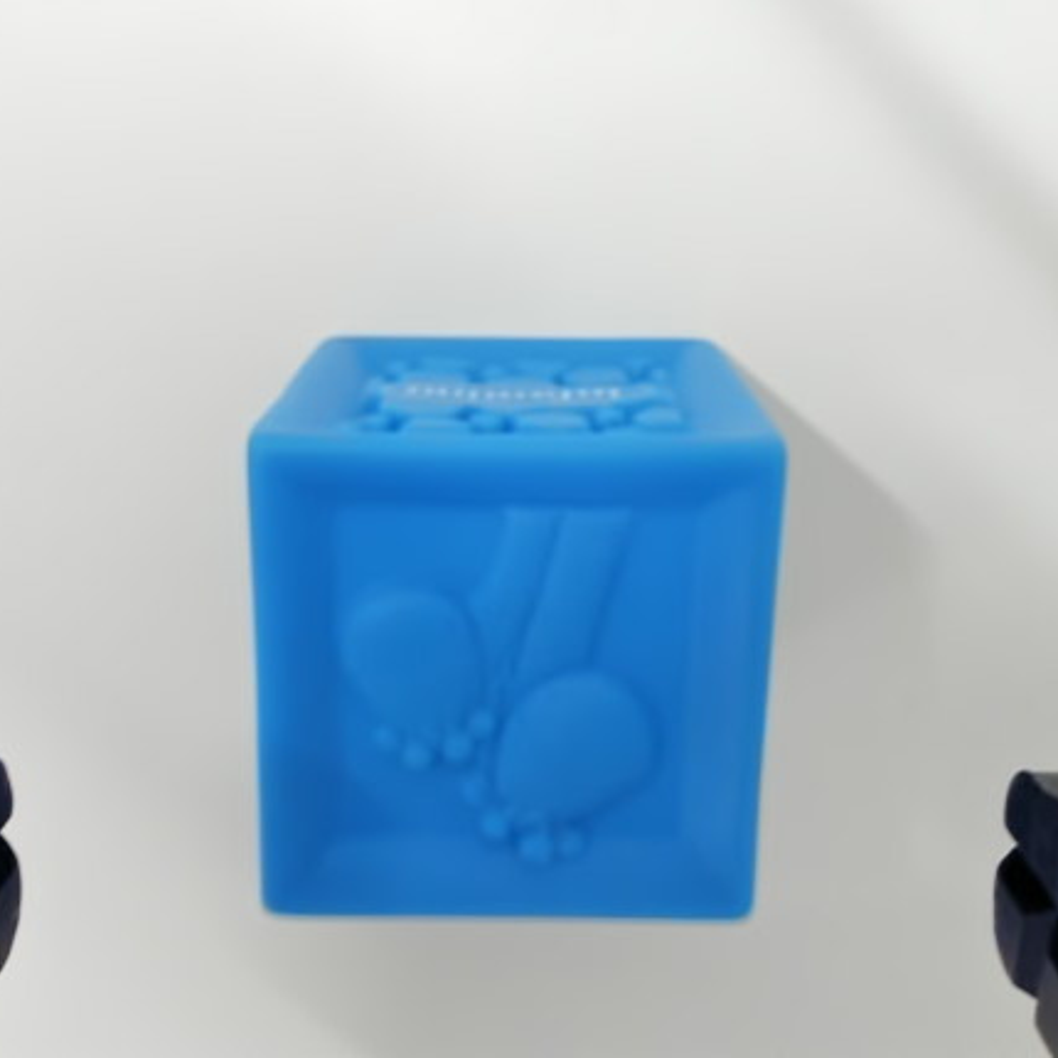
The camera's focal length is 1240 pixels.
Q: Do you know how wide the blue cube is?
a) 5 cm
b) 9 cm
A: a) 5 cm
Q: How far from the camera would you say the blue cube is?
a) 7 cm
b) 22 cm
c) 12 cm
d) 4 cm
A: c) 12 cm
